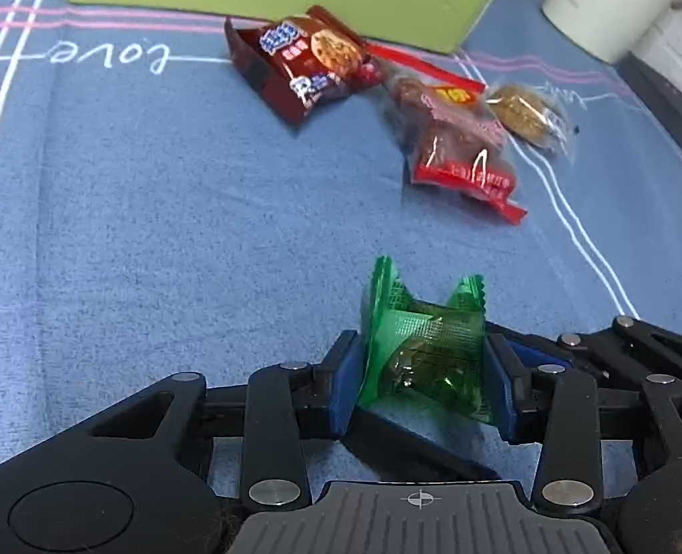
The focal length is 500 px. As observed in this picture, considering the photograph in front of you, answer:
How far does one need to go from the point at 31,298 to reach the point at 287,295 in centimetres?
9.2

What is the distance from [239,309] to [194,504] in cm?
11.0

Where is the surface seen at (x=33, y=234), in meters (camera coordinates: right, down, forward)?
(-0.110, -0.012, 0.151)

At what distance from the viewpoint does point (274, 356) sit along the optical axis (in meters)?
0.165

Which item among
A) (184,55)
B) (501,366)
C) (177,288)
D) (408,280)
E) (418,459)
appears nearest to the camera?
(501,366)

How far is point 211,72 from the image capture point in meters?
0.232

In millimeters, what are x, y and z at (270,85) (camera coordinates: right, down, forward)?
(-36, -90, 224)

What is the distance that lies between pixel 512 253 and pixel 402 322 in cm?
11.5

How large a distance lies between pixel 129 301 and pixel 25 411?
0.052m

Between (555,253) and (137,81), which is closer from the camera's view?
(137,81)

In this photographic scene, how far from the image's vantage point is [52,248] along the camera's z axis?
0.152m

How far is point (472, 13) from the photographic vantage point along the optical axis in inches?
12.22

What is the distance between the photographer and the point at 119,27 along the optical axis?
227mm

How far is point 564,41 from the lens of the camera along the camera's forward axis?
50.3 cm

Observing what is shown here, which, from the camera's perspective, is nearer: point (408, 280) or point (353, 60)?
point (408, 280)

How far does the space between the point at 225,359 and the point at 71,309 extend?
54mm

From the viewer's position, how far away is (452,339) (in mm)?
146

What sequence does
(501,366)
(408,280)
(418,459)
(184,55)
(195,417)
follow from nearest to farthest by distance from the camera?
(195,417)
(501,366)
(418,459)
(408,280)
(184,55)

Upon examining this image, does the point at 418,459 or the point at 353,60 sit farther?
the point at 353,60

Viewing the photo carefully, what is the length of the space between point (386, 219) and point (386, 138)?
0.058m

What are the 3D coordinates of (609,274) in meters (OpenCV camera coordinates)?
(0.156, 0.001, 0.262)

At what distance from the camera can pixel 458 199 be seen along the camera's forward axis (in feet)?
0.810

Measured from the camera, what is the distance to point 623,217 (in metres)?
0.307
